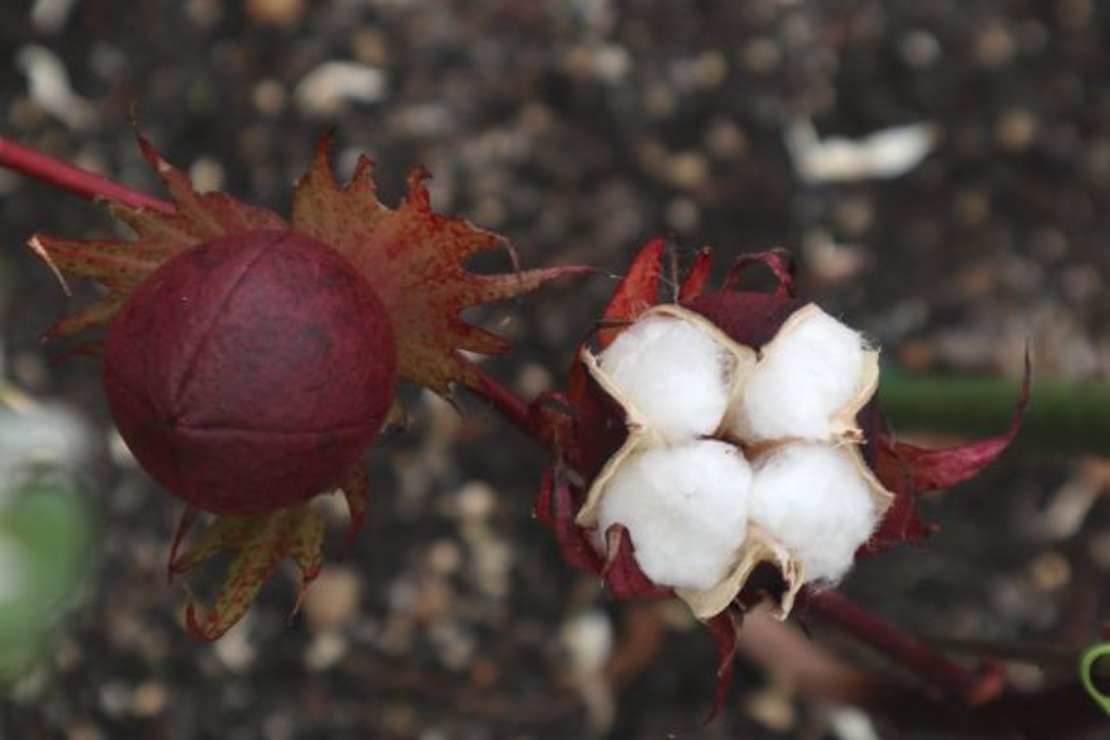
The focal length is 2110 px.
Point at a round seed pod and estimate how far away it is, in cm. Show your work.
Position in the image: (252, 370)
Endpoints: (126, 437), (382, 304)
Size in the image = sqrt((382 - 126)^2 + (437 - 304)^2) = 288 px
Actual size ≈ 4.0 cm
Depth = focal length * actual size / size in the image = 2110 * 4.0 / 288 = 29.3 cm
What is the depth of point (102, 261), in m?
0.312
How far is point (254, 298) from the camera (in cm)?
29.2
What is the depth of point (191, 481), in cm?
29.3
